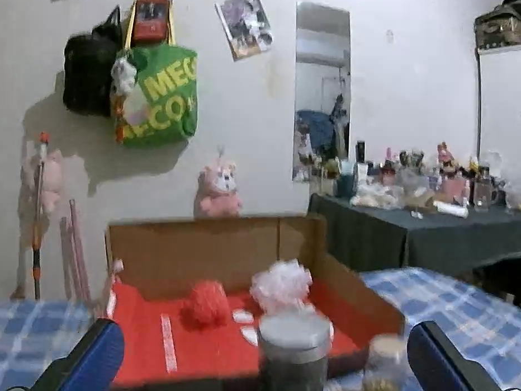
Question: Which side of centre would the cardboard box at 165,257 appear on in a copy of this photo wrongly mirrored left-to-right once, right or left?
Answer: right

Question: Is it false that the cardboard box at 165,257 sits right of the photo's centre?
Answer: yes

